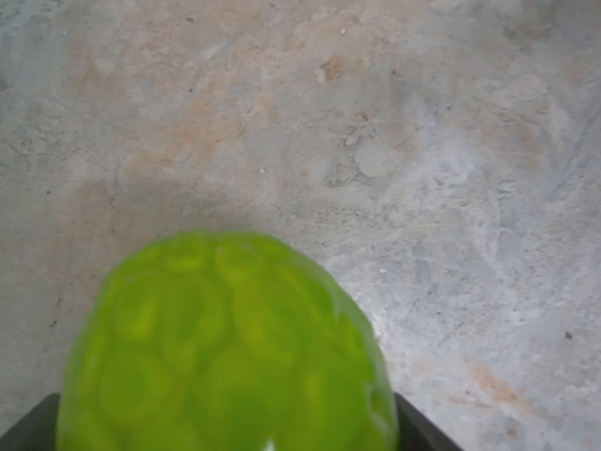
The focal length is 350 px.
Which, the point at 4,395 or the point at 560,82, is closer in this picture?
the point at 4,395

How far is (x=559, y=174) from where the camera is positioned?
14.6 centimetres

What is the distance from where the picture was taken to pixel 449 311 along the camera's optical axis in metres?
0.137

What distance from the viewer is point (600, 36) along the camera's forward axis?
0.479ft

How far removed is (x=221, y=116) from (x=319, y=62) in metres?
0.037

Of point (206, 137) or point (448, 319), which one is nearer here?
point (206, 137)

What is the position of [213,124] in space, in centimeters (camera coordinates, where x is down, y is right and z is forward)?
(-3.0, -2.9, 10.8)

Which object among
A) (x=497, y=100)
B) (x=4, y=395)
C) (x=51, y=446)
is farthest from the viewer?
(x=497, y=100)

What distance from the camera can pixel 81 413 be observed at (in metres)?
0.058

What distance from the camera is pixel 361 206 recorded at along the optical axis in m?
0.125

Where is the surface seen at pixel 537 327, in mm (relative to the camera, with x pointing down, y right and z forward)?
(34, 82, 148)

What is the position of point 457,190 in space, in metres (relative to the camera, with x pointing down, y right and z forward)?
(-0.012, 0.052, 0.135)

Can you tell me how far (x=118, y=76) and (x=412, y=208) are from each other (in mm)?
106

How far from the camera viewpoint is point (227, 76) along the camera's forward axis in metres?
0.108

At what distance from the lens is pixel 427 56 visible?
0.419 ft

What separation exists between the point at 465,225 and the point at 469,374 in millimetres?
49

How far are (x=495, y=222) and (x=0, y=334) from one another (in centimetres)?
16.9

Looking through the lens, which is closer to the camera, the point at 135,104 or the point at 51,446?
the point at 51,446

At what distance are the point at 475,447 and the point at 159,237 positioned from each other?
0.132 metres

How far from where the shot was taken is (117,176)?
100 mm

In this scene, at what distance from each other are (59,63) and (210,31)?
0.157ft

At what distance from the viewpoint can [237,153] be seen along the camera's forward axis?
0.111 m

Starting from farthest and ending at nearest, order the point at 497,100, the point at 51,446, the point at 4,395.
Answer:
1. the point at 497,100
2. the point at 4,395
3. the point at 51,446
